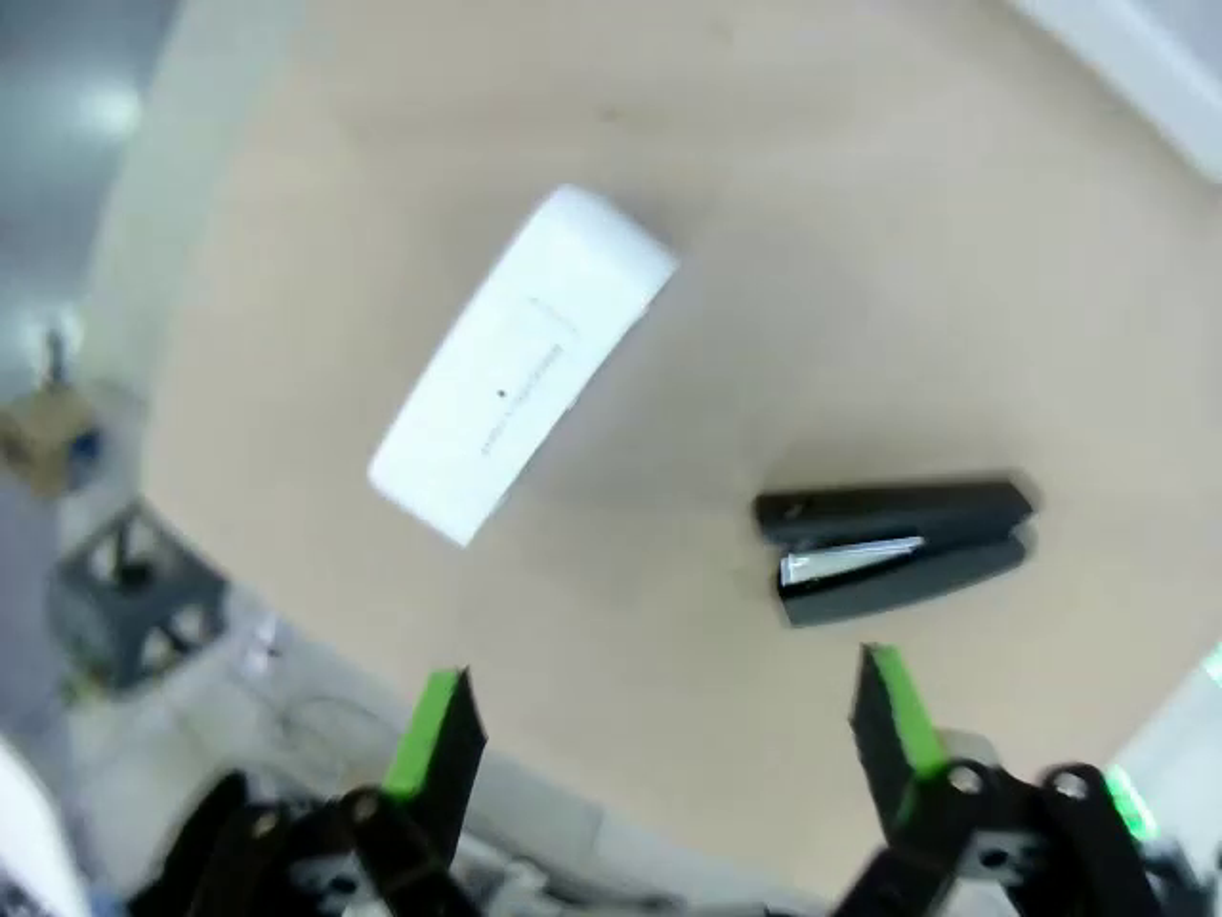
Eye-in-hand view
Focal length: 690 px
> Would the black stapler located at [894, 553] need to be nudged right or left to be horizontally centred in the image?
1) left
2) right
1
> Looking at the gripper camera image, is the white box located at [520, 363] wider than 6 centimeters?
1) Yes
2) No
2
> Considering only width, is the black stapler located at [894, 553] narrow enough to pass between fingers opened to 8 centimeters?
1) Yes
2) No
1
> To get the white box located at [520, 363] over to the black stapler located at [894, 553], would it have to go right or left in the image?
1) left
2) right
2
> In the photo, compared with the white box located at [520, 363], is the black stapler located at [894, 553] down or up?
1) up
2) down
2
